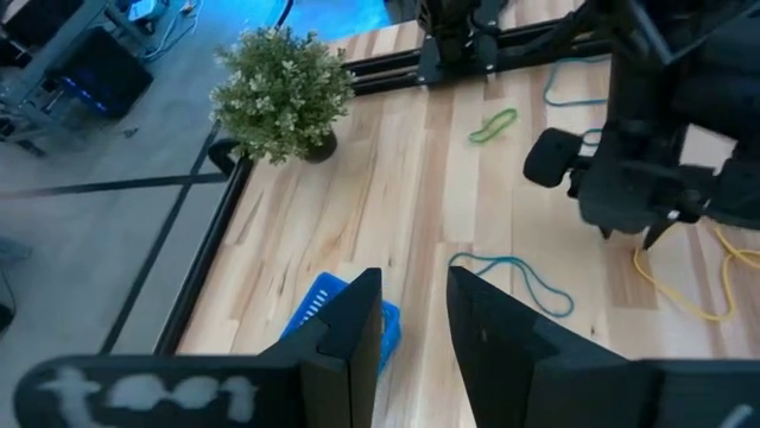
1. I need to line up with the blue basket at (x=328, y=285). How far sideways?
left: 2.9 in
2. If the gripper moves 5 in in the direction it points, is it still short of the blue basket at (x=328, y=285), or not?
yes
